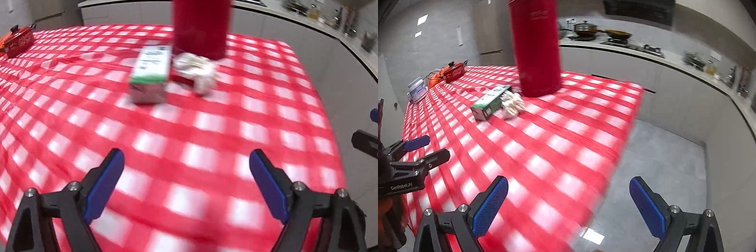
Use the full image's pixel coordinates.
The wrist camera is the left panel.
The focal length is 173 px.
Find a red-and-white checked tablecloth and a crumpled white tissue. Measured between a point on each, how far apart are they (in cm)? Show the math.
Red-and-white checked tablecloth: pixel (218, 137), depth ~ 21.4 cm
Crumpled white tissue: pixel (199, 72), depth ~ 26.3 cm
Difference in the image plane ~ 9.3 cm
Depth difference = 26.3 - 21.4 = 4.9 cm
Total distance = sqrt(difference in the image plane**2 + depth difference**2) = sqrt(9.3**2 + 4.9**2) = 10.5 cm
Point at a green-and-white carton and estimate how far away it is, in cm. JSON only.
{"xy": [151, 74], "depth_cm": 24.7}
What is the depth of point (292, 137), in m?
0.210
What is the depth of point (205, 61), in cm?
27.3
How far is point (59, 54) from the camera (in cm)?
40.1
